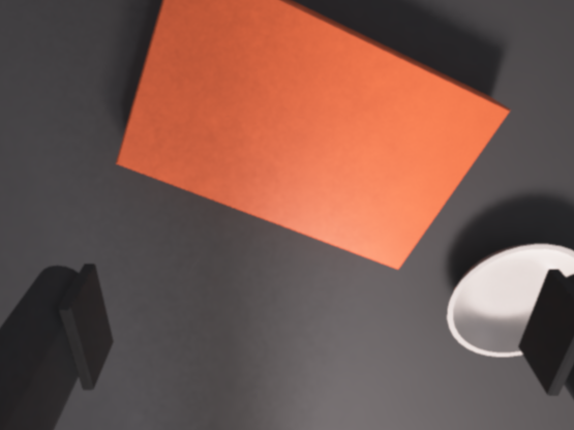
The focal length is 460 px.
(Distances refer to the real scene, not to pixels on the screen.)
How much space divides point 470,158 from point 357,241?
0.218 feet

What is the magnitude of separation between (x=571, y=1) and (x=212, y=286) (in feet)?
0.75

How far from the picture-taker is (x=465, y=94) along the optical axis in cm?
20.2

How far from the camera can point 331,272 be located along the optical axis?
0.27 m

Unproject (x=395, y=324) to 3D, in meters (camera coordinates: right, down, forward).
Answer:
(0.069, 0.070, 0.294)

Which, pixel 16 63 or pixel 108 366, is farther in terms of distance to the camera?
pixel 108 366

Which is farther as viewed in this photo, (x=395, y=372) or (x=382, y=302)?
(x=395, y=372)

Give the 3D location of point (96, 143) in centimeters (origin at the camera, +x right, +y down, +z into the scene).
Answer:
(-9.6, -3.6, 22.9)

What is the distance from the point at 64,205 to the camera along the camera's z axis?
246 mm

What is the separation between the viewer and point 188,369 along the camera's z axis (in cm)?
30.9

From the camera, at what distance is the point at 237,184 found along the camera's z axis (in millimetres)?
220

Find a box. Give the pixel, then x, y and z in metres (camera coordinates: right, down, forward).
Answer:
(300,118), at (0.006, -0.043, 0.205)

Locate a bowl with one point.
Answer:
(505, 296)

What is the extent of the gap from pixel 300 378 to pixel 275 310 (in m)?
0.06

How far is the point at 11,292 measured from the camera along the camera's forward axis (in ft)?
0.90

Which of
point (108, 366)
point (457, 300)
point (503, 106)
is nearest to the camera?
point (503, 106)

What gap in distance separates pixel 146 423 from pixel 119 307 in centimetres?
11.1

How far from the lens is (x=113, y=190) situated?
0.795 feet

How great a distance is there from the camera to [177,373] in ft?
1.02
